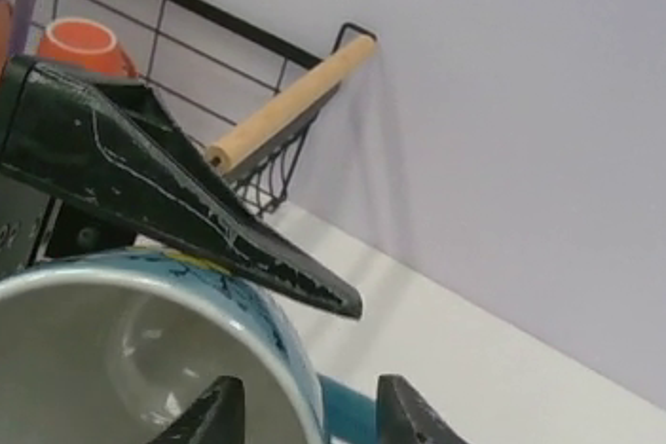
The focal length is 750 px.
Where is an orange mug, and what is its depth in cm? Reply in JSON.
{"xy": [82, 42], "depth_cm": 63.0}
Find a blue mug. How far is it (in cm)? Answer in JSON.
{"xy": [65, 365], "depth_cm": 17.6}
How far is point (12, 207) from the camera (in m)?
0.160
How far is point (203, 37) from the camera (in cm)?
69.3
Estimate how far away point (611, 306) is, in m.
0.656
